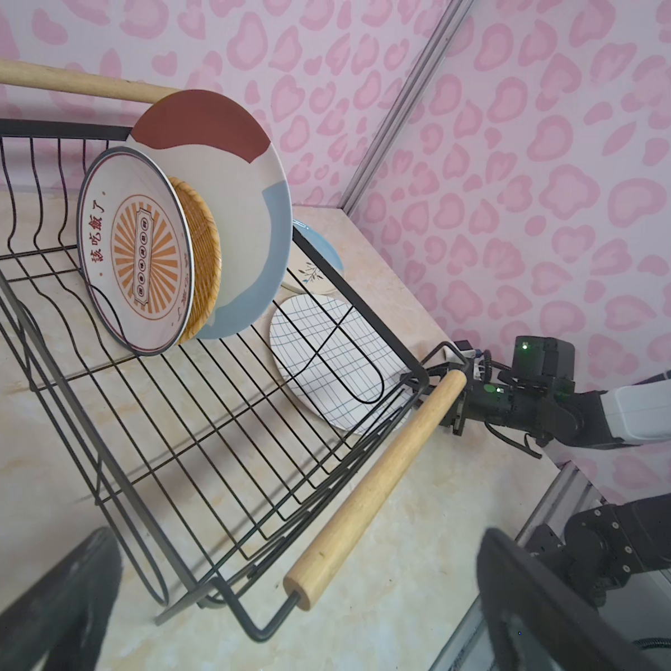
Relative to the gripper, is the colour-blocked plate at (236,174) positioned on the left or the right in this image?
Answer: left
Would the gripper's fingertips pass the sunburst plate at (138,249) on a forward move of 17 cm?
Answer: nope
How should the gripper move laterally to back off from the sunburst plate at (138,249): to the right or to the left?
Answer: right
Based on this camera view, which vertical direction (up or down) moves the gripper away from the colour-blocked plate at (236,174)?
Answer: down
